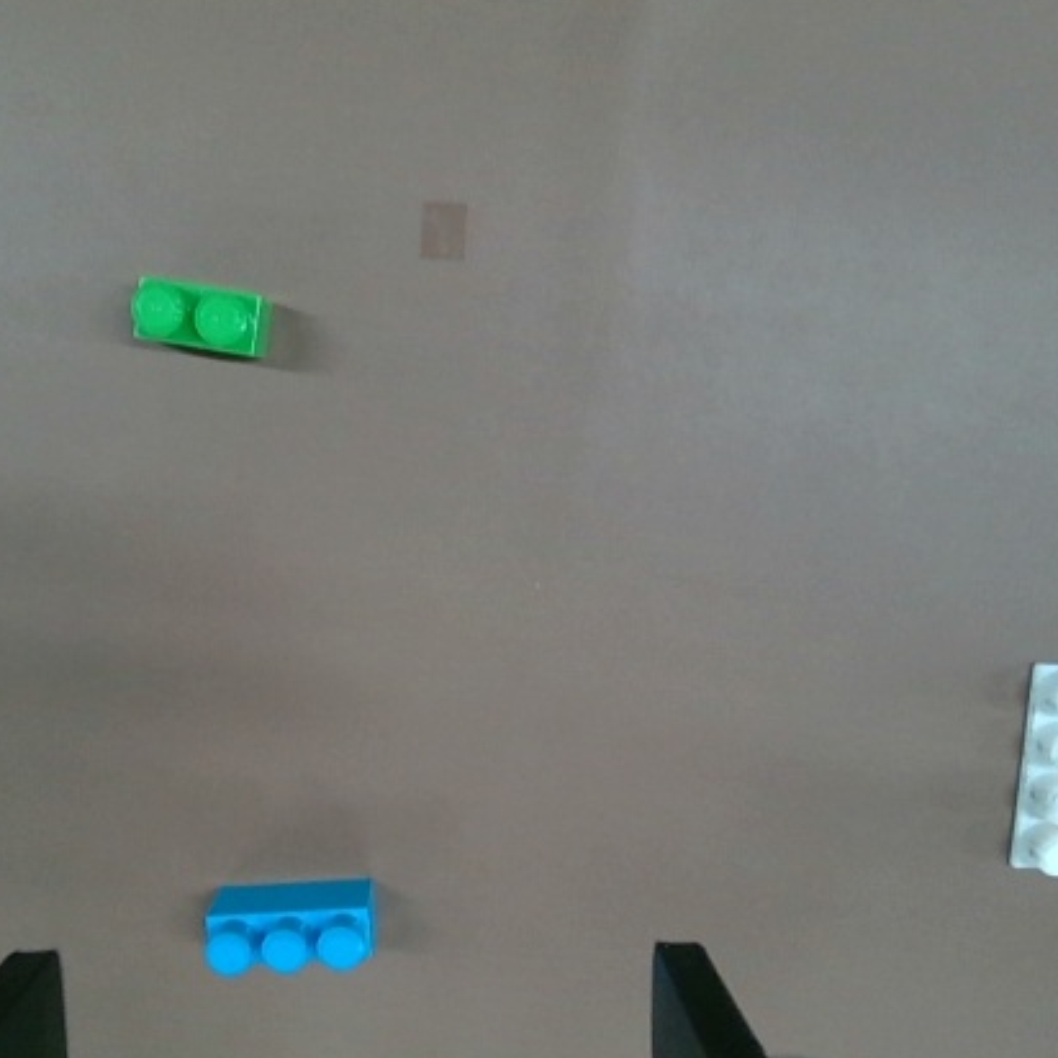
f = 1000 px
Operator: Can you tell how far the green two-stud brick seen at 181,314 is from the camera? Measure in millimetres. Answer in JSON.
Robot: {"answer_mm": 497}
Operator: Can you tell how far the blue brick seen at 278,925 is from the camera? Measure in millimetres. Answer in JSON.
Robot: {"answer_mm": 578}
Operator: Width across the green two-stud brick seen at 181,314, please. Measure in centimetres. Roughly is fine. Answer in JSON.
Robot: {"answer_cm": 3}
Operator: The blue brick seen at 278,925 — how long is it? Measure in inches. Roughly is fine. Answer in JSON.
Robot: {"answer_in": 4}
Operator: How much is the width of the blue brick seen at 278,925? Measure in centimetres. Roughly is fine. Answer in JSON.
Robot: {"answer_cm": 5}
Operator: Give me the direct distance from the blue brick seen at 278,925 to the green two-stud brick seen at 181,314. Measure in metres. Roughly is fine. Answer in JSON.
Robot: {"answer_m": 0.34}
